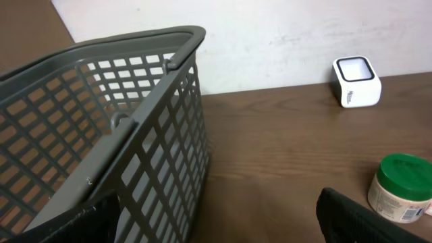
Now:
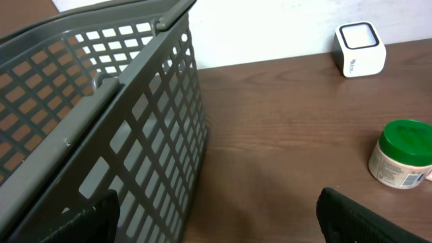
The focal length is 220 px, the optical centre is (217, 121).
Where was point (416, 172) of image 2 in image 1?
[414, 207]
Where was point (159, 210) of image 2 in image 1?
[161, 239]
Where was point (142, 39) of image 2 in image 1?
[151, 69]
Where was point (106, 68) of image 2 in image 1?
[114, 94]
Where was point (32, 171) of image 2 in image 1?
[58, 208]
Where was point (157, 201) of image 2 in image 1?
[160, 231]
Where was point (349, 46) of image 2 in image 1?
[346, 79]
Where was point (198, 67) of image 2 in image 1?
[202, 94]
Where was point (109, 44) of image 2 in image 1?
[119, 72]
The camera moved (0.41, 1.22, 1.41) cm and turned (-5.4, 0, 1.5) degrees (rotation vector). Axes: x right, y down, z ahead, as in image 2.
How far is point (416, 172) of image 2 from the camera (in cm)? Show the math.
In image 1: (414, 207)
Lens distortion: small
Corrected for the turn = (414, 207) rotated by (5.4, 0, -1.5) degrees = (410, 179)
Shift in y = 179 - 172 = 7 px, too small to triangulate
Estimated depth ≈ 28.8 cm
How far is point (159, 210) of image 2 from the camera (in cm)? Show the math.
In image 1: (161, 239)
Lens distortion: small
Corrected for the turn = (161, 239) rotated by (5.4, 0, -1.5) degrees = (166, 215)
Shift in x = 166 - 159 = 7 px, too small to triangulate
Estimated depth ≈ 23.2 cm
